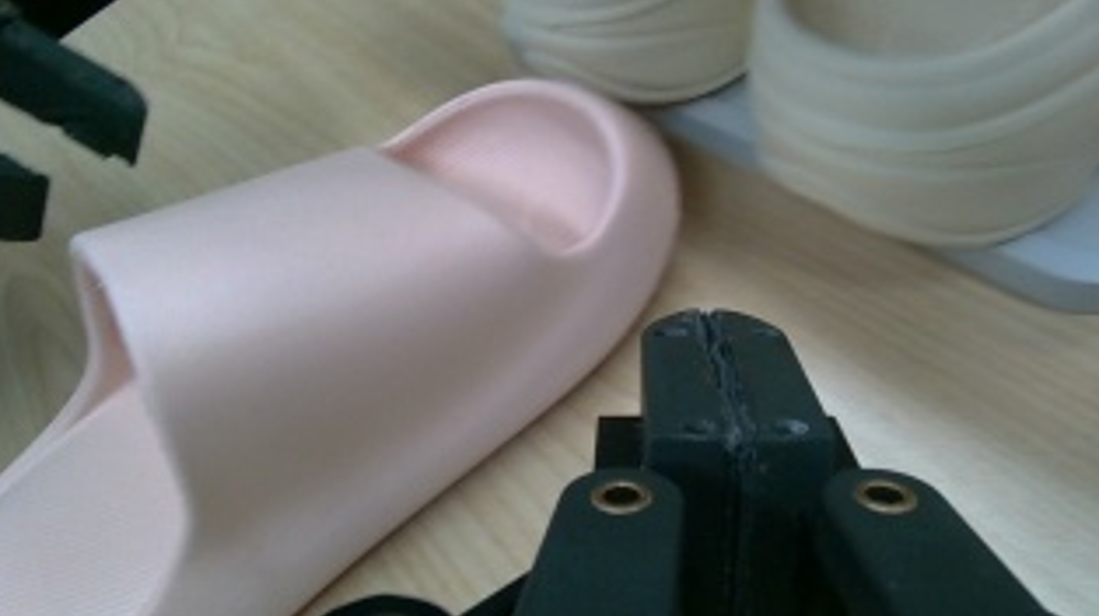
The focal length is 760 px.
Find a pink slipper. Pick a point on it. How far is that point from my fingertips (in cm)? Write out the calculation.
Where the fingertips would meet: pixel (705, 393), depth: about 11.2 cm
Pink slipper: pixel (351, 309), depth: about 16.5 cm
Forward = object depth - fingertip depth = 16.5 - 11.2 = 5.3 cm
Right of the fingertips: about -7.2 cm
Down from the fingertips: about -1.4 cm
Distance = sqrt(forward^2 + right^2 + down^2) = sqrt(5.3^2 + (-7.2)^2 + (-1.4)^2) = 9.0 cm
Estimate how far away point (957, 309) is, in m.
0.188
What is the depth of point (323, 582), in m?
0.188
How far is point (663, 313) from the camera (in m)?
0.212
